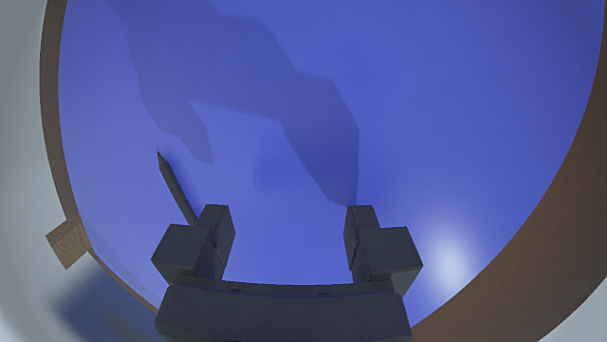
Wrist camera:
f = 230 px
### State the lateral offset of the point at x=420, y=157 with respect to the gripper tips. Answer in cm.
Approximately 7.6 cm right.

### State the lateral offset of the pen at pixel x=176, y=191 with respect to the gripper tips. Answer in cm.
Approximately 9.4 cm left.

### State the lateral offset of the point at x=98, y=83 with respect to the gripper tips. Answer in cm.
Approximately 20.6 cm left.

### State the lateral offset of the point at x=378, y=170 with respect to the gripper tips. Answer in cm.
Approximately 5.3 cm right.

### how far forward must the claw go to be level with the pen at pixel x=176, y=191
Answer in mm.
Roughly 36 mm.

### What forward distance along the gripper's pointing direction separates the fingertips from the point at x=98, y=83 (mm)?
About 83 mm, forward only.

